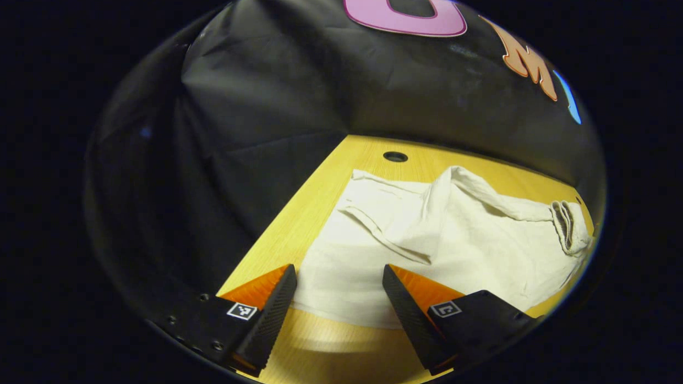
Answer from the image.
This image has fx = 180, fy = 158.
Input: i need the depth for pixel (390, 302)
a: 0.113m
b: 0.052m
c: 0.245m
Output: a
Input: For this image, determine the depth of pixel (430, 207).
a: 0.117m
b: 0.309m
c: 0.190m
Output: c
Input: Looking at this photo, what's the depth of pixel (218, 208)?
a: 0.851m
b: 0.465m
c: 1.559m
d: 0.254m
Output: b
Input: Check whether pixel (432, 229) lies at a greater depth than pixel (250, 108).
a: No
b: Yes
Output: a
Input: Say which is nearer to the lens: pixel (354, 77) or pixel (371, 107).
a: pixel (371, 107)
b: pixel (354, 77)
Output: b
